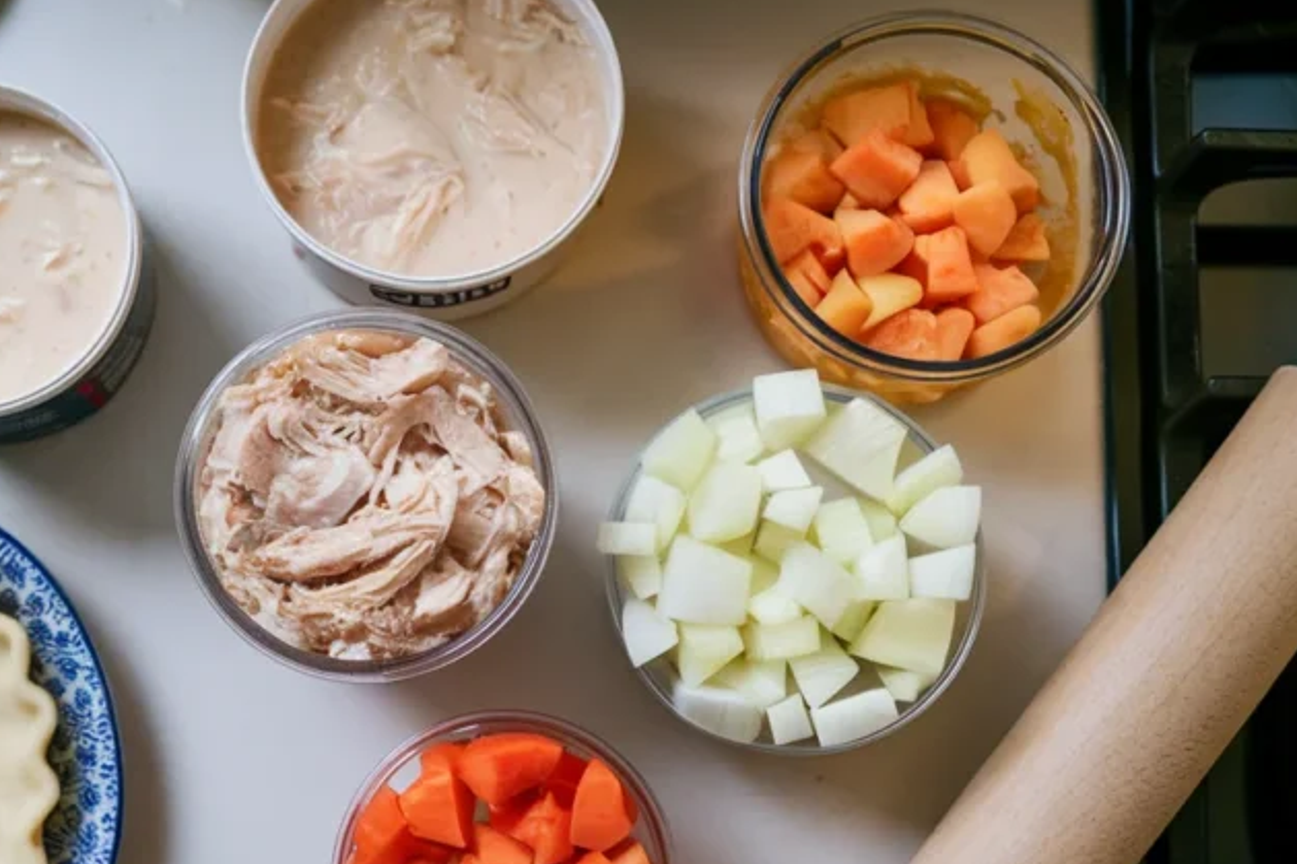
Quick check: how far is the glass bowl of diced carrot at (928, 203) from the glass bowl of diced potato at (796, 568)? (Unit: millimetres) A rough figure will do.
127
Work out how far the clear glass bowl at (1021, 116) is from the camera's viewpoint. (Unit: millimetres) A rough figure will do.
663
How far off is the glass bowl of shredded chicken at (363, 497) from whoever took this picture? (Unit: millimetres) A rough figure will do.
600
